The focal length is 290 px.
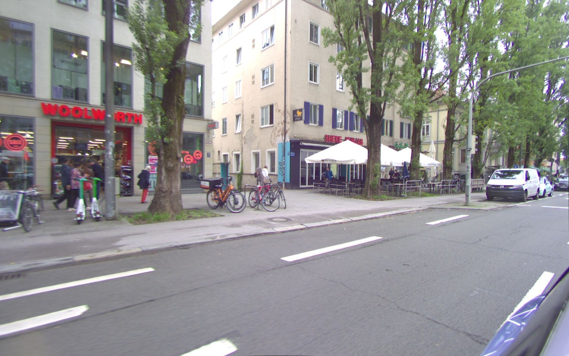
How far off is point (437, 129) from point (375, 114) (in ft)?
91.3

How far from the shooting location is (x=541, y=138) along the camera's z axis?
120ft

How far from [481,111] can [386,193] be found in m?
15.1

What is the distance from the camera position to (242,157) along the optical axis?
26.8 m

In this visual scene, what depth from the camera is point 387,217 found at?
1044 cm

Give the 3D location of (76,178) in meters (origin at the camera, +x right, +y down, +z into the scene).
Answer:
(-7.00, 0.12, 10.06)

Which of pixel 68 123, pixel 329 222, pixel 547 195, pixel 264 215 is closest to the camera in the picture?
pixel 329 222

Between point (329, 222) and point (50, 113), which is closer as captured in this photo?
point (329, 222)

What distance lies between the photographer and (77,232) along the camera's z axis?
277 inches

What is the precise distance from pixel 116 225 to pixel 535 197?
24.5 metres

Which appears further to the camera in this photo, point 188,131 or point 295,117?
point 295,117

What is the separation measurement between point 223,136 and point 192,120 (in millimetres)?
13019

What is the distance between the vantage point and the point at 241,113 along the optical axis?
88.7ft

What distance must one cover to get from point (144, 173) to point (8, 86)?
6.60m

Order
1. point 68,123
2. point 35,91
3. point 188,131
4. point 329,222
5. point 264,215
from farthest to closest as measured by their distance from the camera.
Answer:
point 188,131, point 68,123, point 35,91, point 264,215, point 329,222

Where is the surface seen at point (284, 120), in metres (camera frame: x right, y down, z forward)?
(0.28, -3.86, 21.85)

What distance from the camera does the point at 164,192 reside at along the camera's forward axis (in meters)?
9.25

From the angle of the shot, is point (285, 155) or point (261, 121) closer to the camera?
point (285, 155)

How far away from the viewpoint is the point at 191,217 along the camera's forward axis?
9.17m

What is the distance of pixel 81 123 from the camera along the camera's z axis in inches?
565

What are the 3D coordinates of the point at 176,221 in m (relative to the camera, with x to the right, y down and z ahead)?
(-3.01, 1.31, 8.48)

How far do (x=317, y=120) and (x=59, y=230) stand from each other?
18.8 metres

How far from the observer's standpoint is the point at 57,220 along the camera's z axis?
8283 mm
